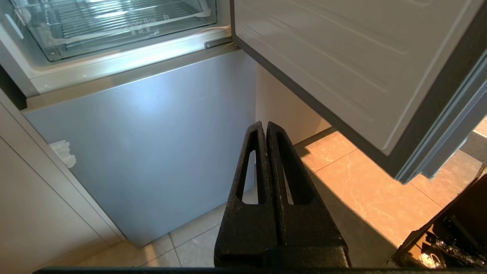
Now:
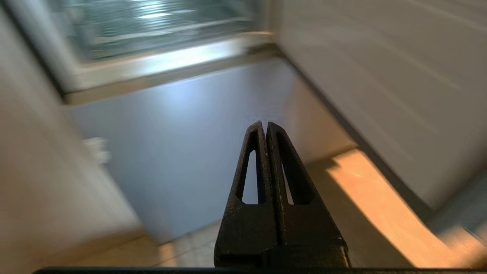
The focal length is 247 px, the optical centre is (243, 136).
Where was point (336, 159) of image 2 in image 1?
[309, 147]
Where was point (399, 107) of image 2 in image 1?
[344, 84]
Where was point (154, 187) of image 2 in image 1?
[128, 188]
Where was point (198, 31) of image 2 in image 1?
[158, 28]
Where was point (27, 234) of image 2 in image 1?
out of view
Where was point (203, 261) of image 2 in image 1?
[186, 259]
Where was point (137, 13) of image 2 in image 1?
[95, 12]
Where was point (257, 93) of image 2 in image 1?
[222, 86]
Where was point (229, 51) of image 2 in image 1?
[191, 47]
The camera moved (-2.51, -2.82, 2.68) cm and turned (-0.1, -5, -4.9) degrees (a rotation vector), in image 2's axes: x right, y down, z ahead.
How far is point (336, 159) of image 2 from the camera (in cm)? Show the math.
Match in image 1: (309, 147)
Lens distortion: small
Without the rotation = (309, 147) rotated by (0.1, 5, 4.9) degrees = (331, 154)
Disparity in x = 331 - 336 = -5 px, too small to triangulate
Depth ≈ 137.9 cm
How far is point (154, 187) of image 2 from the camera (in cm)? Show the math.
Match in image 1: (128, 188)
Lens distortion: small
Without the rotation = (128, 188) rotated by (0.1, 5, 4.9) degrees = (149, 177)
Disparity in y = 177 - 187 = -10 px
Pixels from centre = 177 - 136 = 41 px
Depth = (focal length * move down - pixels from centre * move ahead) / disparity = (247 * (-2.82) - 41 * 2.68) / (-10) = (-696.54 - 109.88) / (-10) = -806.42 / (-10) = 80.6 cm
